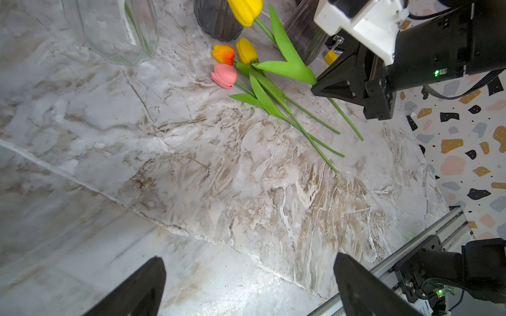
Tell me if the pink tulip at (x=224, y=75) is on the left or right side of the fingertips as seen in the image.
left
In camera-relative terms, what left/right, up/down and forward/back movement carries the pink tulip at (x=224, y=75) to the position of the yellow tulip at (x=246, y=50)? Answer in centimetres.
3.8 right, 4.9 up, 1.6 forward
